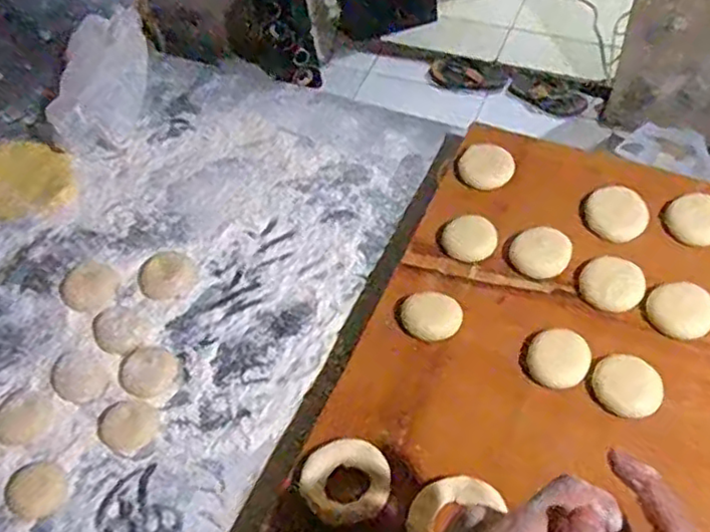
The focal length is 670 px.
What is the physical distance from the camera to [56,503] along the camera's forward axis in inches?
21.91

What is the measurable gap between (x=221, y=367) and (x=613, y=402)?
0.340 metres

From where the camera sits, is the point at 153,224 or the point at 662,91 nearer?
the point at 153,224

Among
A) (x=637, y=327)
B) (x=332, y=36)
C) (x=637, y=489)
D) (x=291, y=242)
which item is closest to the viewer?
(x=637, y=489)

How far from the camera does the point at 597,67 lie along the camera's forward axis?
202.5 cm

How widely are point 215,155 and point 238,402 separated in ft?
0.990

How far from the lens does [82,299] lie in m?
0.667

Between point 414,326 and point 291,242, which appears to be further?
point 291,242

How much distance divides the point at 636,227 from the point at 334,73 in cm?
172.2

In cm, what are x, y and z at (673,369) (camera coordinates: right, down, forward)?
(25.3, 8.3, 51.5)

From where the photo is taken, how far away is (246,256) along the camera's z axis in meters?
0.682

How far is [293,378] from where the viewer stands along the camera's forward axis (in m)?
0.599

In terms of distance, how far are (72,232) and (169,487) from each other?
11.92 inches

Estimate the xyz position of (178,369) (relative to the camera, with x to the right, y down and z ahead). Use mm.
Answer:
(-159, 94, 613)

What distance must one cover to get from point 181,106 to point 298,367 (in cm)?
38.3

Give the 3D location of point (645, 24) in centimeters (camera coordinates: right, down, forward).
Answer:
(74.5, -62.0, 166.4)

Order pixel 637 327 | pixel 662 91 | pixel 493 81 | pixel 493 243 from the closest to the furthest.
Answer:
1. pixel 637 327
2. pixel 493 243
3. pixel 662 91
4. pixel 493 81

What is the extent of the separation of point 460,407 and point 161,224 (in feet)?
1.223

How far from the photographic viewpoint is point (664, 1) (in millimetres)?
1613

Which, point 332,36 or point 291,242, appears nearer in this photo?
point 291,242

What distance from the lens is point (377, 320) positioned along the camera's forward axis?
57.4cm

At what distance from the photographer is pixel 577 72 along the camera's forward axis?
2021 millimetres

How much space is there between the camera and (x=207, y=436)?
58.1 centimetres
